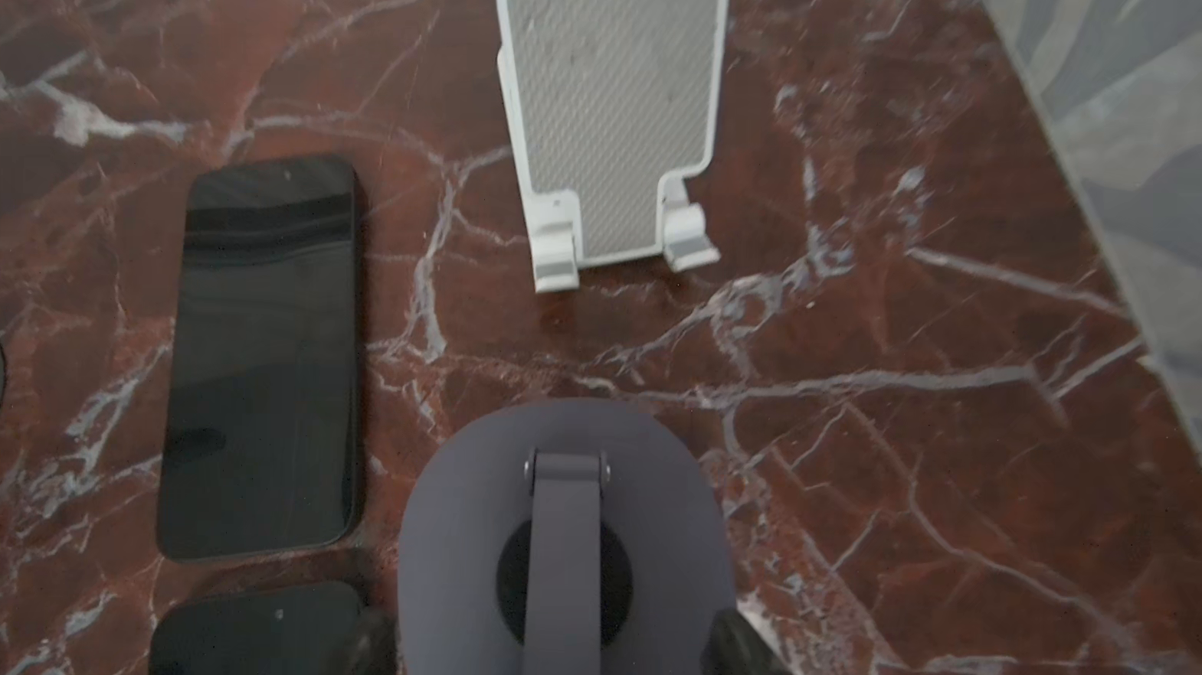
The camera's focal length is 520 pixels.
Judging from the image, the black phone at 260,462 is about 0.15 metres long.
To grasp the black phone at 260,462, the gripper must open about 0.07 metres.
